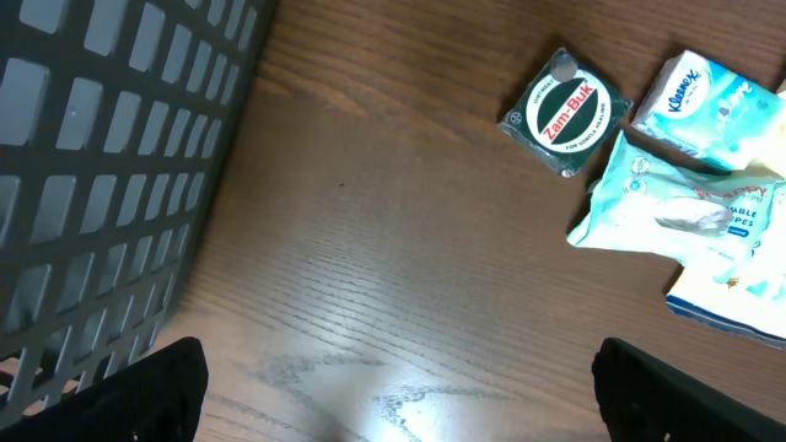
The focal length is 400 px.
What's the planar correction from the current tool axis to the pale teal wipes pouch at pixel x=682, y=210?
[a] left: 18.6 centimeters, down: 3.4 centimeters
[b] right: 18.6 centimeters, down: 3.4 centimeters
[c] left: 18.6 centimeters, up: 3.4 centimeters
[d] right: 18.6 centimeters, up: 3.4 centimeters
b
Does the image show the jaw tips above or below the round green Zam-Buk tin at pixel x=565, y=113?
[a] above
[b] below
b
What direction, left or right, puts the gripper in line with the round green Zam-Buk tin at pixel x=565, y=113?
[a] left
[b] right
b
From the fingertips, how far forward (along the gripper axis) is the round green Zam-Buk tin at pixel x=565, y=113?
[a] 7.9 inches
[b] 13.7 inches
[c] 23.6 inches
a
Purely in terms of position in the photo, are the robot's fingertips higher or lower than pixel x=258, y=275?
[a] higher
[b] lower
b
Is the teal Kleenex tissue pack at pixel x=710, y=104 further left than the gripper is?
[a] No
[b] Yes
a
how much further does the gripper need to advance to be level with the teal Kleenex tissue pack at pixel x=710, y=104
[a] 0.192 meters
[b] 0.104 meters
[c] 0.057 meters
a
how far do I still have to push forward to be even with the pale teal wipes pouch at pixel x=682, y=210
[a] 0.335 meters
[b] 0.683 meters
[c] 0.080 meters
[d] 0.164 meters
d
